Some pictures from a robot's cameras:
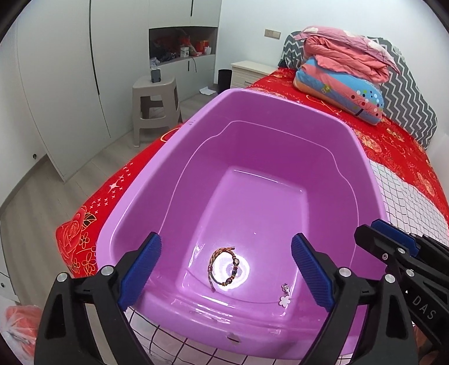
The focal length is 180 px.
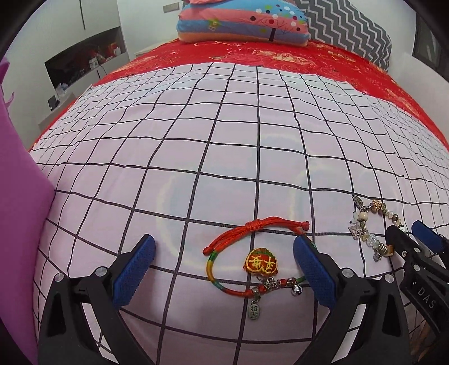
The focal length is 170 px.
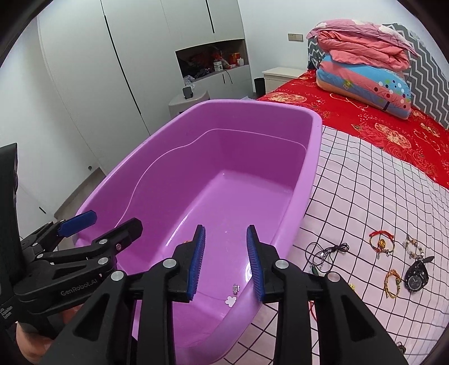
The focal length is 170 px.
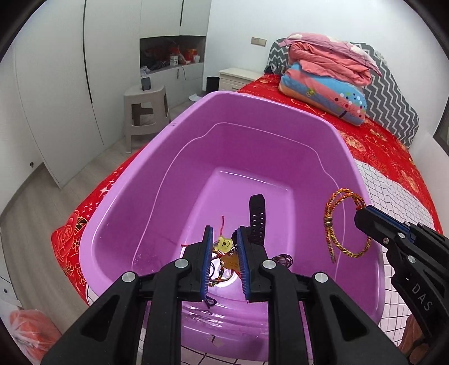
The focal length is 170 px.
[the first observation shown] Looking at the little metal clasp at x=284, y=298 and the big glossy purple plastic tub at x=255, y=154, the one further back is the big glossy purple plastic tub.
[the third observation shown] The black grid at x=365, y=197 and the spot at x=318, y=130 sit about 0.257 m from each other.
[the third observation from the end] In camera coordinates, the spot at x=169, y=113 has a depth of 0.191 m.
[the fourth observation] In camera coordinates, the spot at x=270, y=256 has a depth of 0.283 m.
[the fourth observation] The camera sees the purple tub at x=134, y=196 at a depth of 0.140 m.
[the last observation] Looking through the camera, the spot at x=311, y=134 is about 0.297 m away.
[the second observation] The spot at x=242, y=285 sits 0.090 m from the camera.
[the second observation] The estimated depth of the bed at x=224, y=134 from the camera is 0.163 m.
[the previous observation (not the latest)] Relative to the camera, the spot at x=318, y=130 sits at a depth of 0.195 m.
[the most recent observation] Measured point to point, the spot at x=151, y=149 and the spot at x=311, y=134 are 0.289 m apart.
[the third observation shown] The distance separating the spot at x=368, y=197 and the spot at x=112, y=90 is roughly 1.542 m.
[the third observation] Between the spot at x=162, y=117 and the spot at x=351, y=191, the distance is 1.490 m.
